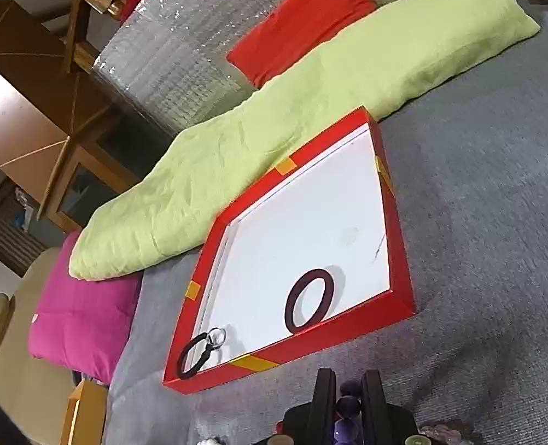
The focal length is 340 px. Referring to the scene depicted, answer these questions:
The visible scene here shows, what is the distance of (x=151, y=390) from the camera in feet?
1.288

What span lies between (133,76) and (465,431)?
120.2 cm

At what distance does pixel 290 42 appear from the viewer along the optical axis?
80.5cm

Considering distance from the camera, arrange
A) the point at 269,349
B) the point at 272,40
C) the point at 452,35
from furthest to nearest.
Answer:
the point at 272,40 > the point at 452,35 > the point at 269,349

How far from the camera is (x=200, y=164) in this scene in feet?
1.773

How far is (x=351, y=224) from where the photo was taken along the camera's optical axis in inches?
10.81

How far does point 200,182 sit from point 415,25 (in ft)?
1.216

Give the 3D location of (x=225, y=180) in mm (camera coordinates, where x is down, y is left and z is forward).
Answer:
(-62, 71, 482)

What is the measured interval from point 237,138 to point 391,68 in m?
0.241

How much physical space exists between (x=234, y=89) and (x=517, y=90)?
894 millimetres

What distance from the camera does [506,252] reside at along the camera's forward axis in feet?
0.514

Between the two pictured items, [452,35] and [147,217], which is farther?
[147,217]

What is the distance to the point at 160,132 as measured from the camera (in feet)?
3.660

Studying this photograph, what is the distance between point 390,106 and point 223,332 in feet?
1.009

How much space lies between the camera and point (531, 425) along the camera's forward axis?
0.090 metres

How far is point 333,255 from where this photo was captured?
0.869 feet

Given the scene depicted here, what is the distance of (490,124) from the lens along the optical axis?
23.9cm

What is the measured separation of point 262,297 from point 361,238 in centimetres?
10.8

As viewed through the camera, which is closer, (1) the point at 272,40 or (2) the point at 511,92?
(2) the point at 511,92

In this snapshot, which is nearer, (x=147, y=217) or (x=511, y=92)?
(x=511, y=92)

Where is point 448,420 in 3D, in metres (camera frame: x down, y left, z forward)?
(0.091, -0.079, 0.120)

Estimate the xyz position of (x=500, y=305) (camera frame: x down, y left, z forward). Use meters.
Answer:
(0.039, -0.115, 0.139)

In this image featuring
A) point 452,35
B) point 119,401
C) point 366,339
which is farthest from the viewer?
point 119,401
